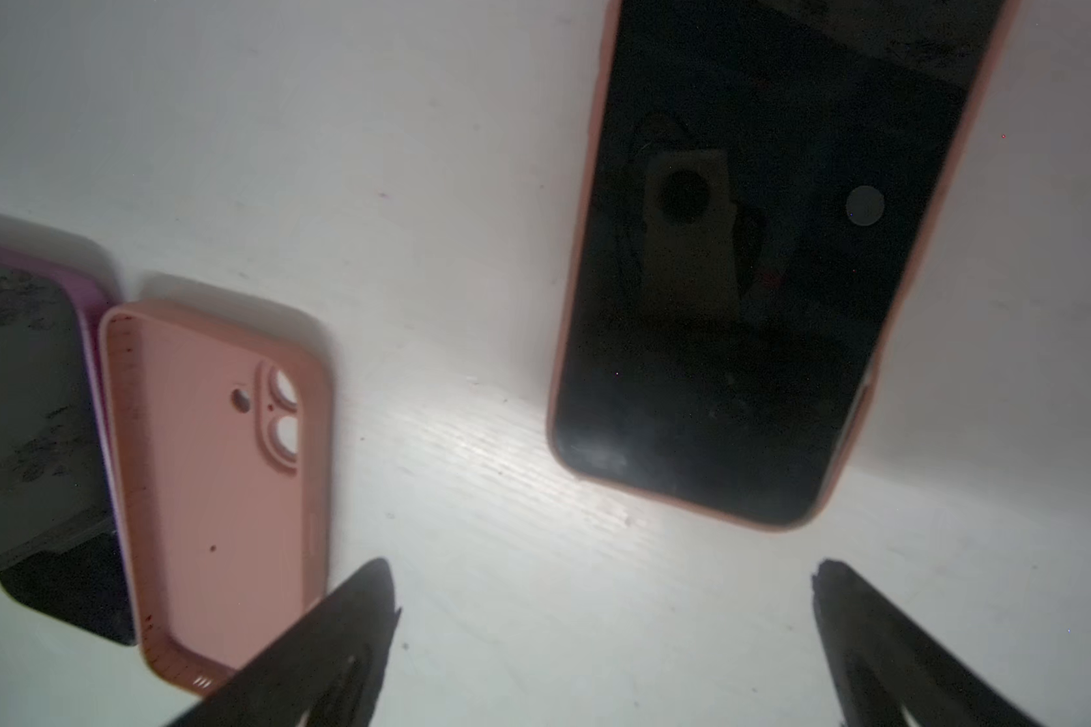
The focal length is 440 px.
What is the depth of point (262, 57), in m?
0.115
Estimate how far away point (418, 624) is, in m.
0.158
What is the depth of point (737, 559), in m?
0.131
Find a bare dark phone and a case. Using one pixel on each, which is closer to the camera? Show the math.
Bare dark phone: at (794, 63), depth: about 8.9 cm
Case: at (220, 500), depth: about 15.7 cm
Depths: 8.9 < 15.7
Closer to the camera: bare dark phone
